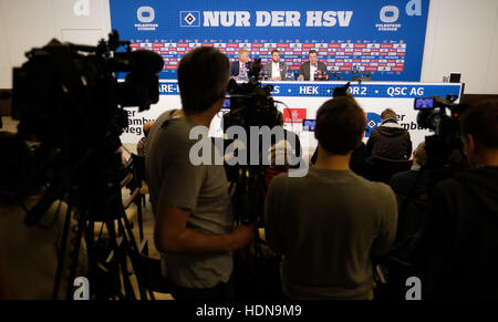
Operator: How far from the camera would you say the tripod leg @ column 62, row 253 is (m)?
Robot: about 1.75 m
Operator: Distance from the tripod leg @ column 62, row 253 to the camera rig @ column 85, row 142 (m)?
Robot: about 0.46 m
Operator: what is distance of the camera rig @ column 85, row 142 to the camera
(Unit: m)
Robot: about 1.73 m
